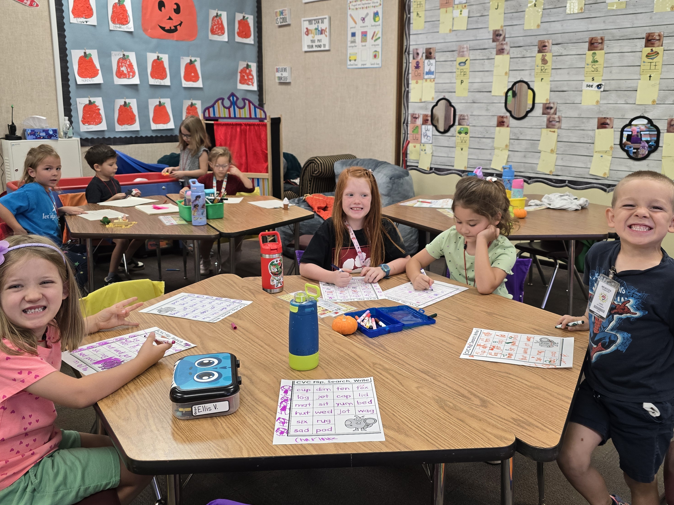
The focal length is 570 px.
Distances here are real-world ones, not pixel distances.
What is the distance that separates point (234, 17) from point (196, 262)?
4.25 metres

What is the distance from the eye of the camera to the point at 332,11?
19.3ft

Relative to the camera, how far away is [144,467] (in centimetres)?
109

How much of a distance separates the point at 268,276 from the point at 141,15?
190 inches

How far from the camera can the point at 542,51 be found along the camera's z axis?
173 inches

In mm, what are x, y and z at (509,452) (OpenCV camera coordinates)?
(333, 384, 1102)

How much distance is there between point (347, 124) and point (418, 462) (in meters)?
5.21

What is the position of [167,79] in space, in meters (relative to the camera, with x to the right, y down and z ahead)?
(-1.79, -1.84, 6.09)

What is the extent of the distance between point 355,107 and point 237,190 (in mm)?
1785

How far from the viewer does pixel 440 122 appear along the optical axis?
5221mm

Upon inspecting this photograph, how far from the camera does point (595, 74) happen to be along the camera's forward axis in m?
4.13

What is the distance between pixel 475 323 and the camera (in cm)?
172

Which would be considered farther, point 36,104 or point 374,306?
point 36,104

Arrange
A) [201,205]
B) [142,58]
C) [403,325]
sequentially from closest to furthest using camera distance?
[403,325] < [201,205] < [142,58]

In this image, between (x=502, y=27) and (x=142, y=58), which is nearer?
(x=502, y=27)

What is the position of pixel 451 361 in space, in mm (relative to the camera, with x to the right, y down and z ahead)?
(299, 281, 1478)

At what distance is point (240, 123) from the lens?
17.7 feet

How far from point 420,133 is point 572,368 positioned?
13.9ft

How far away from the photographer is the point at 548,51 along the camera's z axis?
14.3ft

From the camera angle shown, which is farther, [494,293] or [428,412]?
[494,293]

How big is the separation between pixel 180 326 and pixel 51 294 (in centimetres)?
42

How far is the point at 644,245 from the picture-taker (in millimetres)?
1440

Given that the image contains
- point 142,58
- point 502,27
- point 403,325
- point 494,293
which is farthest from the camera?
point 142,58
